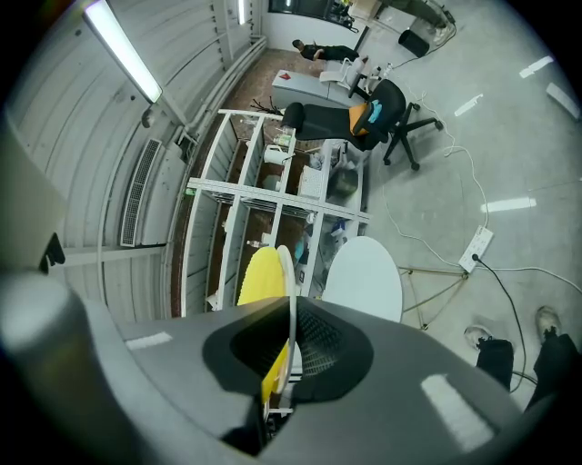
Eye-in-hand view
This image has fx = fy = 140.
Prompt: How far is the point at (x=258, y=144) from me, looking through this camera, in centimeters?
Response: roughly 154.0 centimeters

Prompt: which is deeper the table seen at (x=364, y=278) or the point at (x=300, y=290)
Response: the point at (x=300, y=290)

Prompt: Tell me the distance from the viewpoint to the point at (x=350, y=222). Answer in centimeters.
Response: roughly 146.3 centimeters

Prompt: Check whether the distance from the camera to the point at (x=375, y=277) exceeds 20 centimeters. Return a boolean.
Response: true

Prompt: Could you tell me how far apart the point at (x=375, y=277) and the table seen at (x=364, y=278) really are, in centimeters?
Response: roughly 6.6 centimeters

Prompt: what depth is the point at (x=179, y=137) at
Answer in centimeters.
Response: roughly 136.8 centimeters

